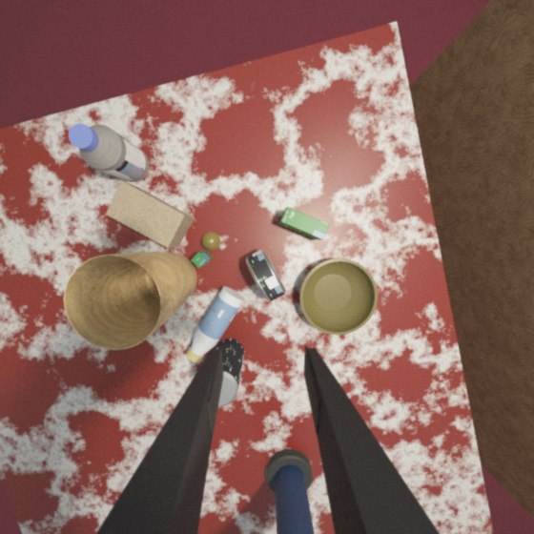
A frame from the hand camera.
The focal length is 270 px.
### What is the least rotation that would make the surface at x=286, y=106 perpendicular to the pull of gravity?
About 0°.

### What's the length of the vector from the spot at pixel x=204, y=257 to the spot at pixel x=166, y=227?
About 3 inches.

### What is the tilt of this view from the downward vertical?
About 6°.

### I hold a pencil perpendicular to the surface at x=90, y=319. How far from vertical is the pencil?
About 89°.

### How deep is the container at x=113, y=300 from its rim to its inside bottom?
About 7 inches.

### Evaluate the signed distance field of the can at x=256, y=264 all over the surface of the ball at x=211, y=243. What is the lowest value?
About 2 inches.

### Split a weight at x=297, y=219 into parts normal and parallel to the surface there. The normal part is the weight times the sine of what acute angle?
About 90°.

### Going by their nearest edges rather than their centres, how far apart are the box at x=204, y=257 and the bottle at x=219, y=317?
About 2 inches.

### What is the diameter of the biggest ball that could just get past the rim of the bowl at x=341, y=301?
About 5 inches.

